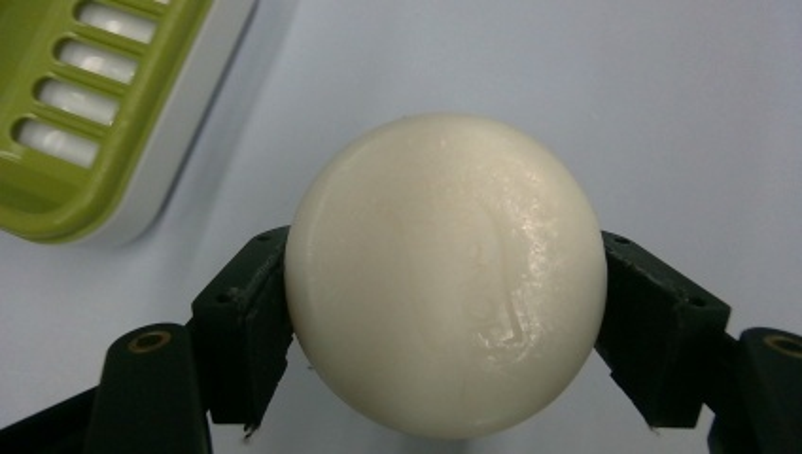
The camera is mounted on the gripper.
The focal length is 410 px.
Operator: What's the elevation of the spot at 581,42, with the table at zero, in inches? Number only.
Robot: 0.0
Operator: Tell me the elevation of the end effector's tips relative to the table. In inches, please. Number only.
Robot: 1.3
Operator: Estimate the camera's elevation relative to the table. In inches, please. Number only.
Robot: 5.8
